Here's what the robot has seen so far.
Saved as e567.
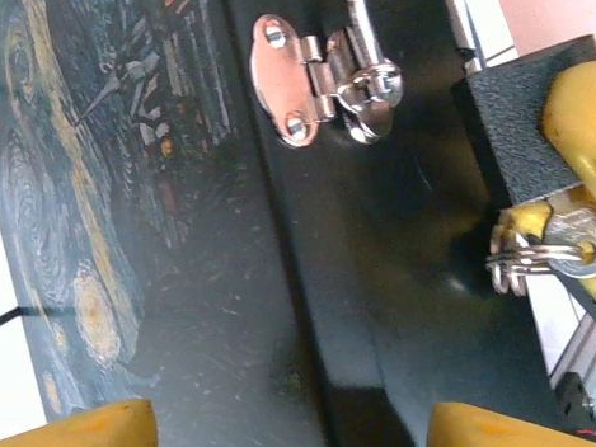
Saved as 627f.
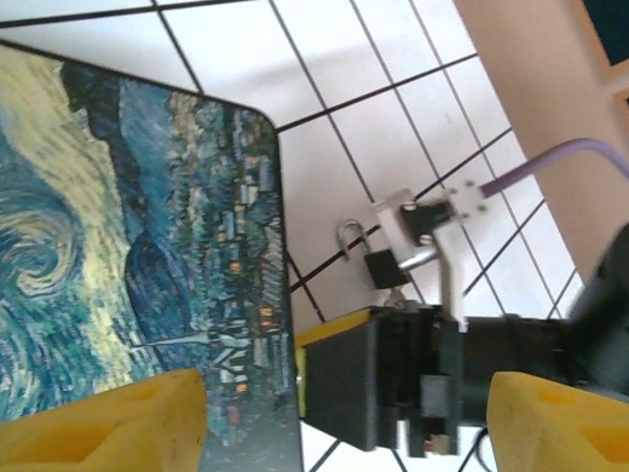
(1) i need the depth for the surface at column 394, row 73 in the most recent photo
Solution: 45.0 centimetres.
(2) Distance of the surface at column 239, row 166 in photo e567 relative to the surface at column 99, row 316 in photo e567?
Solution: I'd say 8.4 centimetres.
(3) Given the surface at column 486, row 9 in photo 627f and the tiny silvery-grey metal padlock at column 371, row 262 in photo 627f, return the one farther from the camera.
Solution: The surface at column 486, row 9 in photo 627f is deeper.
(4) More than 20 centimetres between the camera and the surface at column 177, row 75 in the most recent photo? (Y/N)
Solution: Y
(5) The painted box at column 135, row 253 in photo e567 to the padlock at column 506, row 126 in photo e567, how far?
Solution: Close to 8.8 centimetres.
